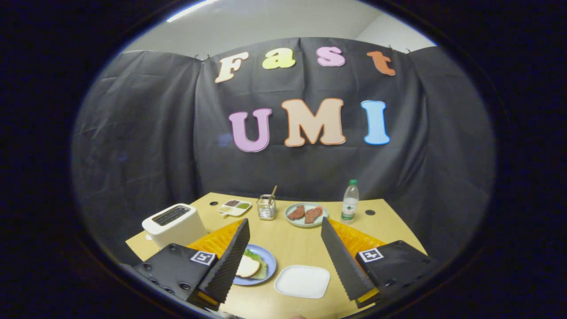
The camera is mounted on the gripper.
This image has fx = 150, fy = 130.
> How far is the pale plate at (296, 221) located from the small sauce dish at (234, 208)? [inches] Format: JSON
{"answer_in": 13.3}
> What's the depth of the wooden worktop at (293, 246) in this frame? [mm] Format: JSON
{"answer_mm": 454}
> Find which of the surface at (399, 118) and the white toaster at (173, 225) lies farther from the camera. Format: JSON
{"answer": "surface at (399, 118)"}
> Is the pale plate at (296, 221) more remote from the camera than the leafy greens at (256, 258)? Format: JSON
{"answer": true}
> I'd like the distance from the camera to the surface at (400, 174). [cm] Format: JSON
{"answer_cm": 69.8}
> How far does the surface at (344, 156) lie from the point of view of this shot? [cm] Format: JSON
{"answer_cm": 76.9}
